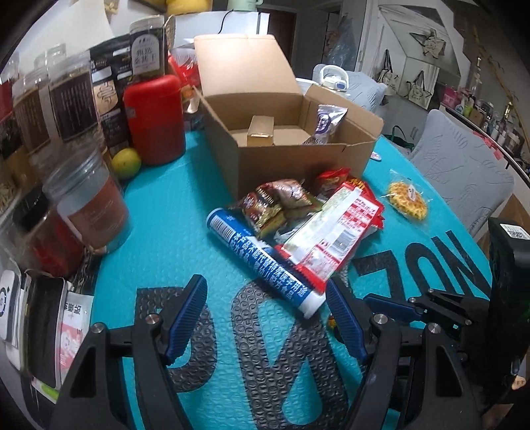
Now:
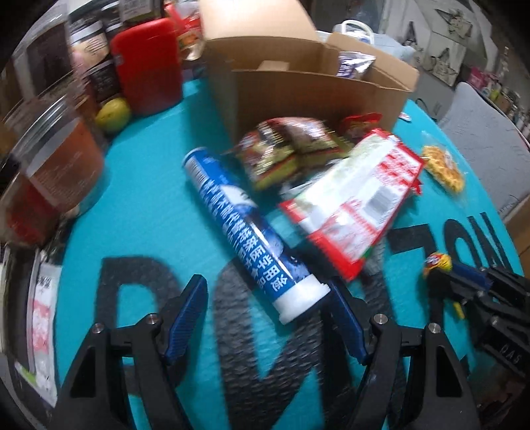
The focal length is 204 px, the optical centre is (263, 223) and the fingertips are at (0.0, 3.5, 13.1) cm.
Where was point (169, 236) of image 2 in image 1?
[195, 271]
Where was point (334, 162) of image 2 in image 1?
[311, 214]
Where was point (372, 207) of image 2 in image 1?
[337, 245]
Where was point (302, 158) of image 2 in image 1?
[289, 212]
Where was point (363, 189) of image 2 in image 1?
[331, 233]
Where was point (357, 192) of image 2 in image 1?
[326, 236]
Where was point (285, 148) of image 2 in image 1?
[276, 206]
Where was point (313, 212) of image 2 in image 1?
[297, 251]
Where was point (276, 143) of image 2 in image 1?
[269, 203]
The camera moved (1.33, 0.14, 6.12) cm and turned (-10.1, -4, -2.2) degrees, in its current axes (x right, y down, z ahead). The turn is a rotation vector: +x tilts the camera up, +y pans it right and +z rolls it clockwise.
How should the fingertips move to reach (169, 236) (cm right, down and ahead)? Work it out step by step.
Match in image 1: (195, 271)
Lens distortion: small
Corrected for the turn = (195, 271) rotated by (10.1, 4, 2.2) degrees = (211, 231)
Disparity in x = 211 - 169 = 42 px
Pixels from centre = 211 - 263 = -52 px
Depth = (focal length * move right - pixels from centre * move ahead) / disparity = (204 * 1.33 - (-52) * 6.12) / 42 = (271.32 - (-318.24)) / 42 = 589.56 / 42 = 14.0 cm
Right of the camera ~ -7.1 cm
Down from the camera ~ 1.0 cm
Offset = (right, down, depth) - fingertips = (-7.1, 1.0, 14.0) - (0.0, 3.5, 13.1) = (-7.1, -2.5, 0.9) cm
Between the fingers? no
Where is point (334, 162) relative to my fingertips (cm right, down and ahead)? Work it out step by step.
Match in image 1: (311, 214)
Lens distortion: too large to triangulate
Estimated depth ~ 13.2 cm
Right of the camera ~ 5.0 cm
Down from the camera ~ -4.3 cm
Offset = (right, down, depth) - fingertips = (5.0, -4.3, 13.2) - (0.0, 3.5, 13.1) = (5.0, -7.8, 0.1) cm
Between the fingers? no
